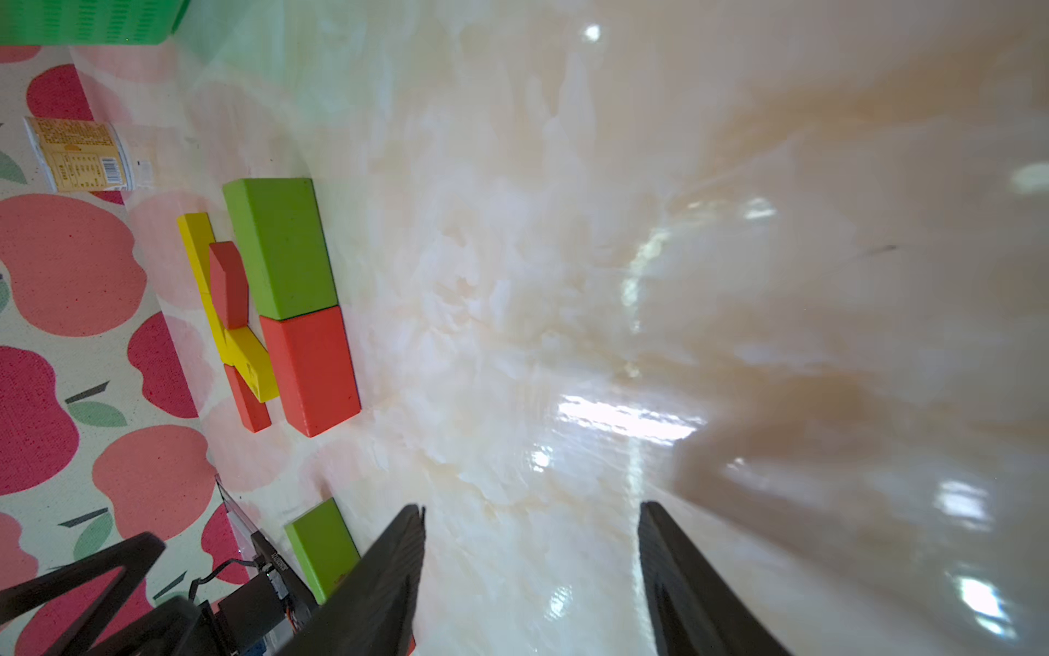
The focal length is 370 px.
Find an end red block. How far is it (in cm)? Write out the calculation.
Location: (253, 425)
Endpoints: (240, 374), (260, 430)
Apparent span = √((260 − 240)² + (430 − 374)²) = 59 px
Physical span ≈ 5.1 cm
Distance from the camera = focal length × physical span ÷ apparent span = 370 × 5.1 ÷ 59 = 32.0 cm
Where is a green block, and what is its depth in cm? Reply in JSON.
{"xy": [271, 206], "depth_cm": 17.0}
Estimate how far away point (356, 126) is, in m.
0.152
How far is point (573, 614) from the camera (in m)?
0.147
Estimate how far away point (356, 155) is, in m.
0.157
